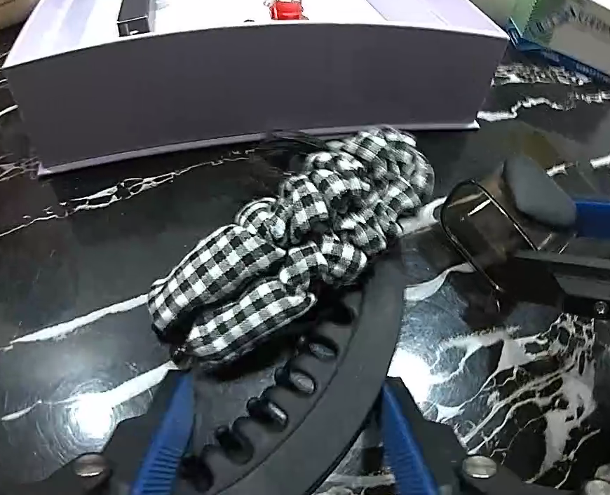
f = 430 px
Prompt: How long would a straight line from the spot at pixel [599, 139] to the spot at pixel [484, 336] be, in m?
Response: 0.20 metres.

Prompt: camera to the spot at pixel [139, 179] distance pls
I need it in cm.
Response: 17 centimetres.

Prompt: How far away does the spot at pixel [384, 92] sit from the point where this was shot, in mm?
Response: 186 millimetres.

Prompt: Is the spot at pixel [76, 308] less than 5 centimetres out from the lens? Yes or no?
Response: No.

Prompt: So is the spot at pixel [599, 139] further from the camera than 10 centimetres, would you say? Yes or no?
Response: Yes.

